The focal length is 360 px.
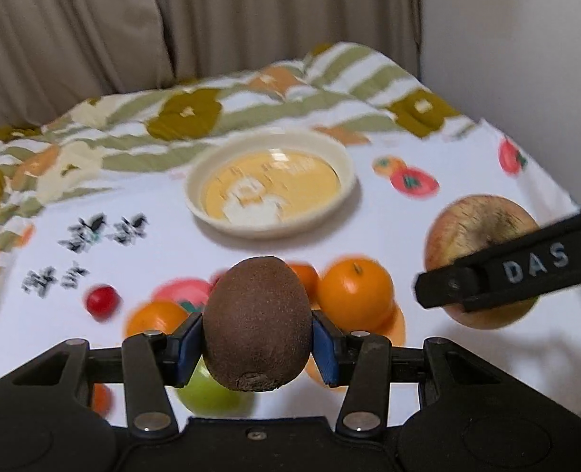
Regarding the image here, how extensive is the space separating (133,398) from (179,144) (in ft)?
3.061

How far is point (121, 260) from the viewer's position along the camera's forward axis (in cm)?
36.2

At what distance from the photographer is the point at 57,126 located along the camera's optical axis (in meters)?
1.226

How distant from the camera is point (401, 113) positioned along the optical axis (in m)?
0.908

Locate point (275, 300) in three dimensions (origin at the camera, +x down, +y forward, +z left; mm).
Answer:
(25, 136, 6)

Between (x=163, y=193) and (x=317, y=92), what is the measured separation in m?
0.639

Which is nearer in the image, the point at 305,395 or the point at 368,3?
the point at 305,395

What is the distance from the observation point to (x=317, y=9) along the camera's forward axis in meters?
1.212

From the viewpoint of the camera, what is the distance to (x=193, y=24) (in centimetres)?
116.2

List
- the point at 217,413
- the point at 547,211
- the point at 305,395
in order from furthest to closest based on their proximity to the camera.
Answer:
the point at 547,211
the point at 305,395
the point at 217,413

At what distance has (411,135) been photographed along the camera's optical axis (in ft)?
2.675

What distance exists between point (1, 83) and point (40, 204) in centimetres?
88.6

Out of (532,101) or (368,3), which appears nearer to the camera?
(532,101)

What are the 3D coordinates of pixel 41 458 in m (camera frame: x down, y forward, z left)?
(0.038, 0.040, 0.041)

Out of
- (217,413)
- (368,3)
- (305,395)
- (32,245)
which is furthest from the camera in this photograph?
(368,3)

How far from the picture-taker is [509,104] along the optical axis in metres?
0.883

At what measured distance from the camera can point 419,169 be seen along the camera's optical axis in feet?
1.414

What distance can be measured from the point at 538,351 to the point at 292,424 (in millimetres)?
280

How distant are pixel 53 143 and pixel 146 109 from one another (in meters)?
0.392

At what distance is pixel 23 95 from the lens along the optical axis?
1177mm

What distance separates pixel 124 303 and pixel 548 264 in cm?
34.0

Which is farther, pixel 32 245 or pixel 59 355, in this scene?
pixel 32 245

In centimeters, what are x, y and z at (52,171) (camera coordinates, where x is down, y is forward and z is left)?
(-20.5, 90.5, 73.2)
